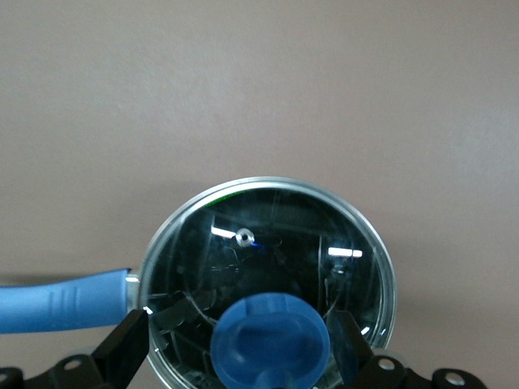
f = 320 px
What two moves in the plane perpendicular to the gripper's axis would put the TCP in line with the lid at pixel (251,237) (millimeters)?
4 millimeters to the right and 33 millimeters up
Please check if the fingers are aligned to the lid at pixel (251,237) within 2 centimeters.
no
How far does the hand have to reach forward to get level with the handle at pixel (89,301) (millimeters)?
roughly 44 millimeters
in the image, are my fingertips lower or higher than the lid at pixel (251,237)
lower
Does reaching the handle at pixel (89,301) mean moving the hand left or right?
left
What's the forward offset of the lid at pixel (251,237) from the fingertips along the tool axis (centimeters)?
roughly 4 centimeters
